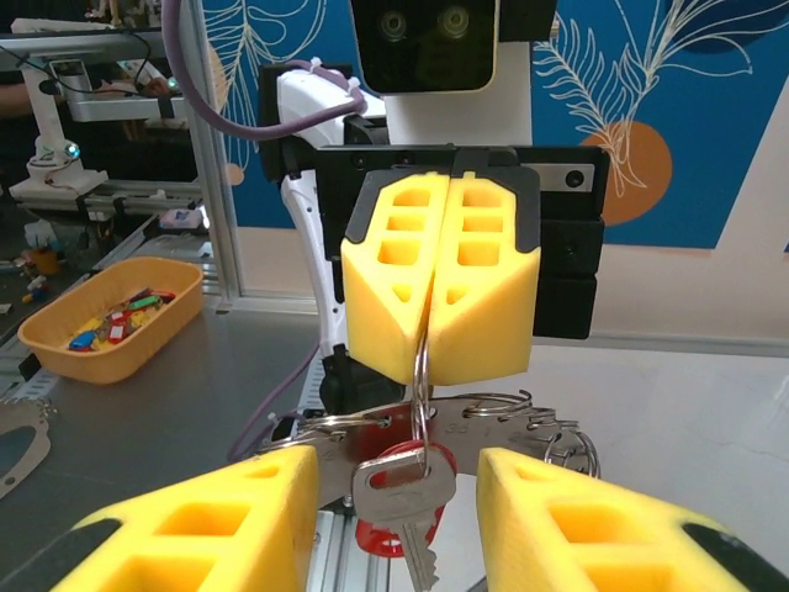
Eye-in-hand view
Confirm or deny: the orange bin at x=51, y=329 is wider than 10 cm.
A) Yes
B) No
A)
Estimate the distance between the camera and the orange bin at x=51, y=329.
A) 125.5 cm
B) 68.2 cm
B)
